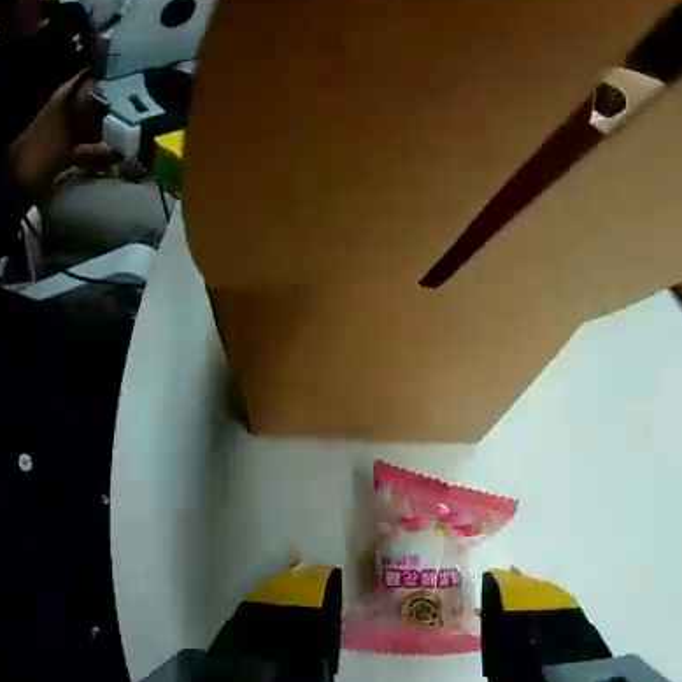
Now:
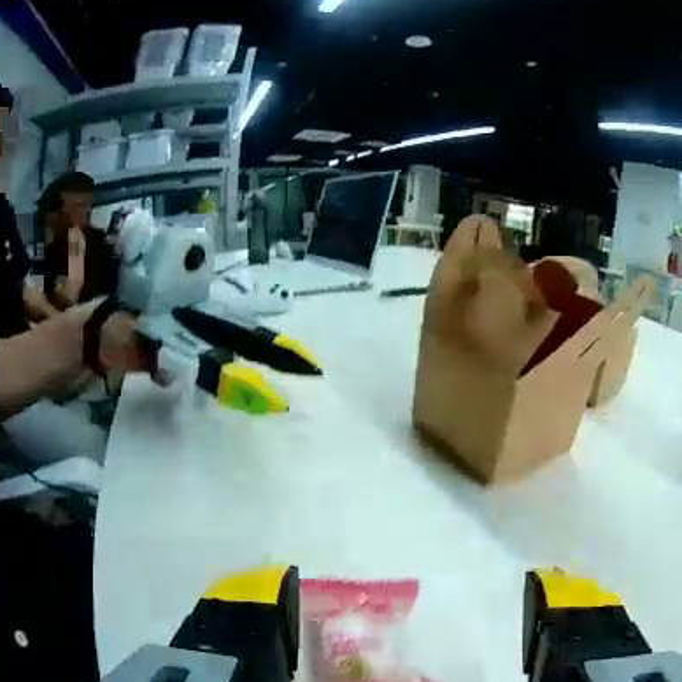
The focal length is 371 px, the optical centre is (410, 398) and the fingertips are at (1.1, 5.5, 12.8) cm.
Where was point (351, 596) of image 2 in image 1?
[437, 504]
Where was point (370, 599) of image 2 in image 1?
[456, 513]
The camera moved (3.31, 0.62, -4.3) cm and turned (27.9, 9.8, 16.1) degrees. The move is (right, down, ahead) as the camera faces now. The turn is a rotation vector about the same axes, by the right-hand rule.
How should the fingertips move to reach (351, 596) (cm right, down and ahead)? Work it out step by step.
Match in image 1: (437, 504)
Lens distortion: too large to triangulate
Depth by eye: about 14.1 cm
Right of the camera: about -2.5 cm
Down from the camera: about 8.5 cm
From the fingertips = (right, down, depth) - fingertips = (-2.5, 8.5, 14.1) - (1.1, 5.5, 12.8) = (-3.6, 3.0, 1.3) cm
Between the fingers? no
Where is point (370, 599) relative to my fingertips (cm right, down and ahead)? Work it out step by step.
Match in image 1: (456, 513)
Lens distortion: too large to triangulate
Depth by eye: about 14.1 cm
Right of the camera: about -1.7 cm
Down from the camera: about 8.6 cm
From the fingertips = (right, down, depth) - fingertips = (-1.7, 8.6, 14.1) - (1.1, 5.5, 12.8) = (-2.8, 3.1, 1.3) cm
Between the fingers? no
